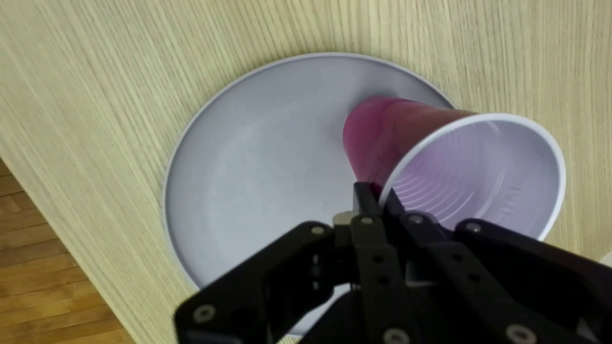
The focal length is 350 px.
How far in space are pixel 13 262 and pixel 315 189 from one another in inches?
55.10

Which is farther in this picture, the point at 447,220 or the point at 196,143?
the point at 196,143

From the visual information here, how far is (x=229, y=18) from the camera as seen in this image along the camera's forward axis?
235 mm

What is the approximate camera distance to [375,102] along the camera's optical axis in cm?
23.7

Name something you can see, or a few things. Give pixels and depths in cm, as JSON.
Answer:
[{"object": "plate", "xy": [267, 172], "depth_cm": 28.0}, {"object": "cup", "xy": [382, 138], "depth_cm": 17.6}]

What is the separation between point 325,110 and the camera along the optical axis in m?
0.262

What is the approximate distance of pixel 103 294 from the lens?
1.028 feet

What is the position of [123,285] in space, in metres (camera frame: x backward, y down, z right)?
(-0.310, 0.101, -0.164)

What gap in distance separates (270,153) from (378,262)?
187 millimetres

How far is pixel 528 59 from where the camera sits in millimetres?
260

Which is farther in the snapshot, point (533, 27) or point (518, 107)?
point (518, 107)

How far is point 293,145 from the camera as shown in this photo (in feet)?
0.893

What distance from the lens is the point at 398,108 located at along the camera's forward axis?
0.650 feet

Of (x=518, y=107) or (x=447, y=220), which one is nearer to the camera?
(x=447, y=220)

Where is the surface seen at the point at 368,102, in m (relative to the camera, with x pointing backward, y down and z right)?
(-0.246, -0.049, 0.042)

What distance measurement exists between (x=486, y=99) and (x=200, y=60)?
0.215m

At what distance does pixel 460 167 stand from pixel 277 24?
152 mm

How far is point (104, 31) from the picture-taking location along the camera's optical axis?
0.233m
